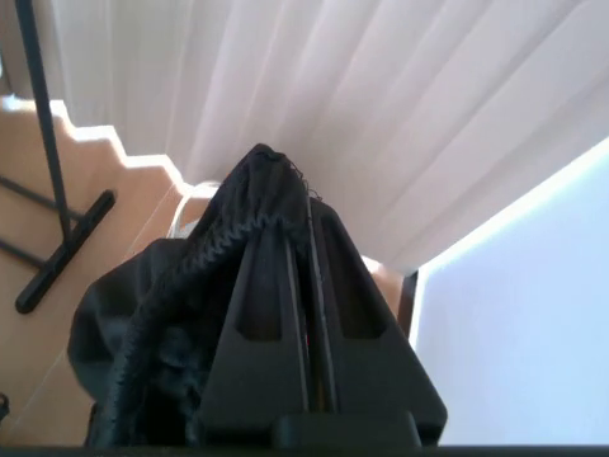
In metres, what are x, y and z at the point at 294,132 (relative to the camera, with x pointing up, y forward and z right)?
(0.240, 1.039, -0.026)

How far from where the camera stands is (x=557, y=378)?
72.0cm

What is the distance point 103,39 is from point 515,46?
0.937m

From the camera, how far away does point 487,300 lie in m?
0.981

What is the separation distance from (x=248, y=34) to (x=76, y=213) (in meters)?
0.685

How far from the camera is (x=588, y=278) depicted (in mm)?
763

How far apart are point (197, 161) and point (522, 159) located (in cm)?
83.3

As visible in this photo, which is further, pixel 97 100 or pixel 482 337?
pixel 97 100

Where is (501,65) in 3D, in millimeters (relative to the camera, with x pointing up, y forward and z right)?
(300, 795, 360)

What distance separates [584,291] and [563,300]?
0.130 ft

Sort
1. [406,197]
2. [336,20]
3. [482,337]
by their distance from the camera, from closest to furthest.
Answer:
[336,20], [482,337], [406,197]

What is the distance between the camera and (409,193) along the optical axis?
1098 mm

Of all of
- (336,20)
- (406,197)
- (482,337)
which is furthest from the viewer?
(406,197)

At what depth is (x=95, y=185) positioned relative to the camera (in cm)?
118.6

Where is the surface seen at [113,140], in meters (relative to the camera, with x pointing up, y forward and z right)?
(0.285, 1.274, -0.615)

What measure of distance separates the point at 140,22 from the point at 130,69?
0.468 feet

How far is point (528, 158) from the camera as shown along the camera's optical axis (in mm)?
932

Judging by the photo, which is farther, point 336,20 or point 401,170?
point 401,170

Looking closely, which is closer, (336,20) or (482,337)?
(336,20)

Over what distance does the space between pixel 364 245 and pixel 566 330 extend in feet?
2.067

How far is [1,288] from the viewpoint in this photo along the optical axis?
951 millimetres

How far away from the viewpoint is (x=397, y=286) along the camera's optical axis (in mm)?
1385

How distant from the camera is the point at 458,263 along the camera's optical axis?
1165mm
